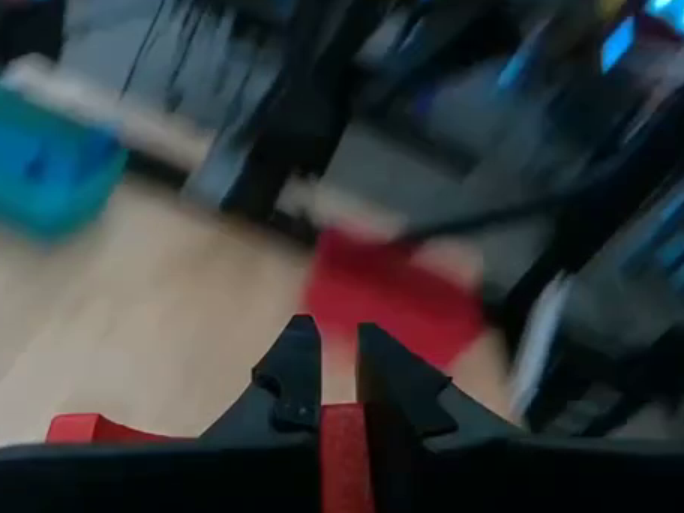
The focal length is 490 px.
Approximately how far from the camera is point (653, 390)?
2.303ft

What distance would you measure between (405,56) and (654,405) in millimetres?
670

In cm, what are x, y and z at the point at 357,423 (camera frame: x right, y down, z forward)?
(0.3, 2.9, 8.3)

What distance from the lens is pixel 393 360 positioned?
87 mm

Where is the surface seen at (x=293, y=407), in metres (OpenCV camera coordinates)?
(-0.007, 0.021, 0.067)

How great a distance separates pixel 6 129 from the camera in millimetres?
440

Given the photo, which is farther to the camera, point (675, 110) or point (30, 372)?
point (675, 110)

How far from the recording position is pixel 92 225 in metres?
0.492

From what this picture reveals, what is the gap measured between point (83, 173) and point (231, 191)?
17.8 cm

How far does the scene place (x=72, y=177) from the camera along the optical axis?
46.8 centimetres

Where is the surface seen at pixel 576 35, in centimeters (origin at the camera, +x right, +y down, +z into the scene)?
(11.2, -10.7, 24.7)

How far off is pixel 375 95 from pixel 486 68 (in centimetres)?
6.1

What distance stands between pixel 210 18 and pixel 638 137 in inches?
34.81

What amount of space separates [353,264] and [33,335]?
1.138ft

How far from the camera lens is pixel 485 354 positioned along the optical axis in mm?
619

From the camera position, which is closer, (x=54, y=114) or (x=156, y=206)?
(x=54, y=114)

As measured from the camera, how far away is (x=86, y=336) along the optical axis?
0.388 m

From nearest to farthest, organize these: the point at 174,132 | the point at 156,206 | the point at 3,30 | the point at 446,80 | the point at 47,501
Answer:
1. the point at 47,501
2. the point at 446,80
3. the point at 156,206
4. the point at 174,132
5. the point at 3,30

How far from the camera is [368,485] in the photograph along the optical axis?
0.076m

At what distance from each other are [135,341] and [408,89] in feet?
0.995

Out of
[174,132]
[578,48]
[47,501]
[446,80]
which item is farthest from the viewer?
[174,132]

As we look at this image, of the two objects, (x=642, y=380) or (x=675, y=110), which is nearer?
(x=675, y=110)

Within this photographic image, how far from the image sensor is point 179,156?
0.646m
